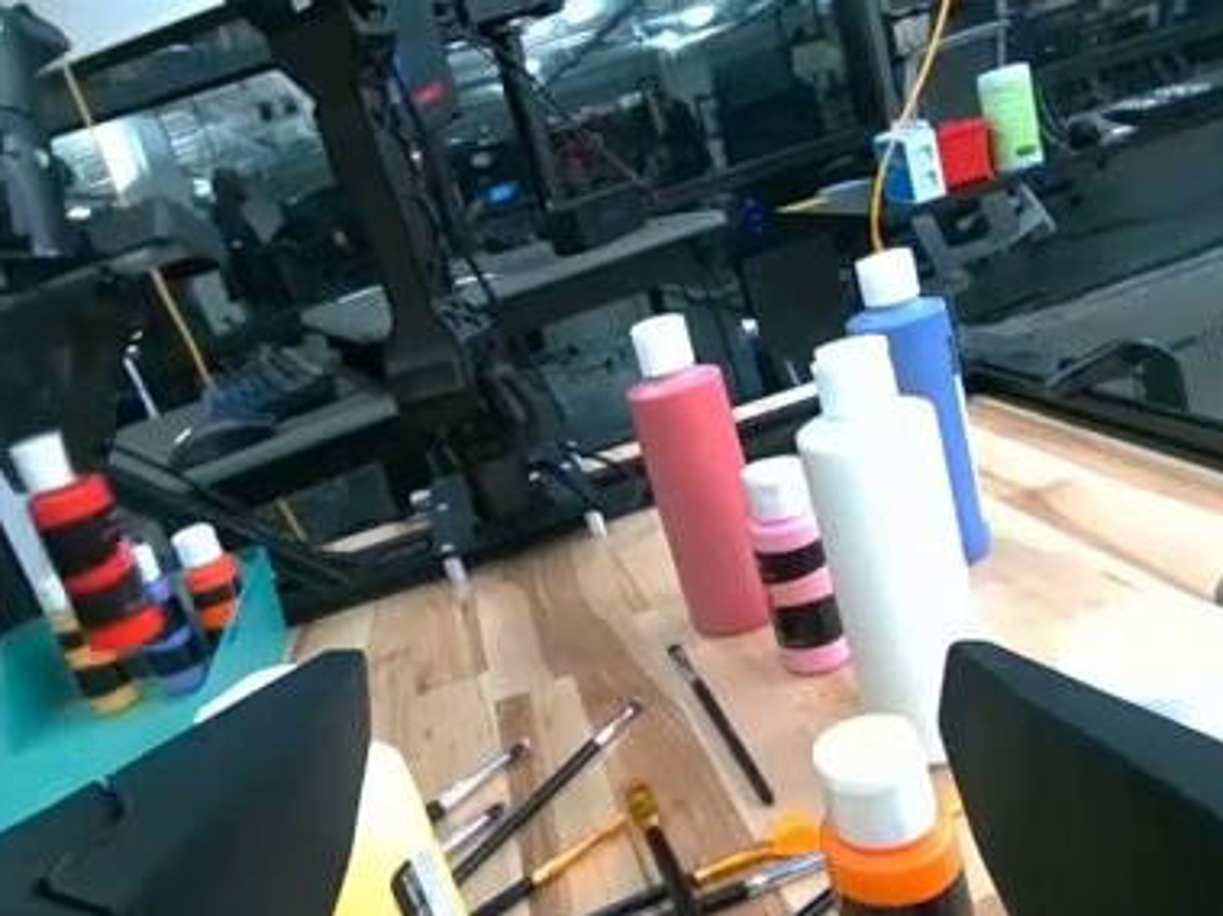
**The location of the pink bottle at <688, 437>: how do I move the orange-and-black striped bottle at <889, 830> there, using the camera's left/right, up/down and forward/back? Measure in inches.**
Left by 0.8 inches, then up by 4.4 inches, then forward by 10.6 inches

**Relative to where the orange-and-black striped bottle at <889, 830> is in the frame, is the magenta paint bottle at <782, 572> up or down?**
Up

**Can you tell me if the pink bottle at <688, 437> is narrow enough for a gripper that opens to 1 inch?**
No

